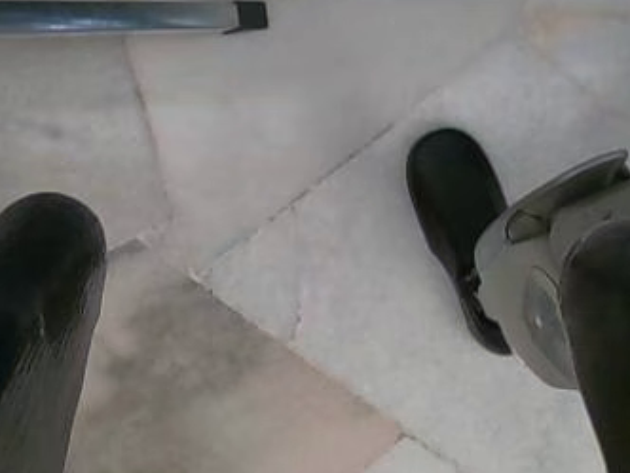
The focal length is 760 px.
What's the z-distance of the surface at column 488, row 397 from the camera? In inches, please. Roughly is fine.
23
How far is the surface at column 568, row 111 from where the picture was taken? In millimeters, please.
578
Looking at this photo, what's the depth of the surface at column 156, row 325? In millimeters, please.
595
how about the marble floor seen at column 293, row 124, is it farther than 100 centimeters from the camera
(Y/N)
N.
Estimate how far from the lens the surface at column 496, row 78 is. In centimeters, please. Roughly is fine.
58
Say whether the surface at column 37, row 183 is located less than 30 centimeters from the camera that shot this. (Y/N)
N.
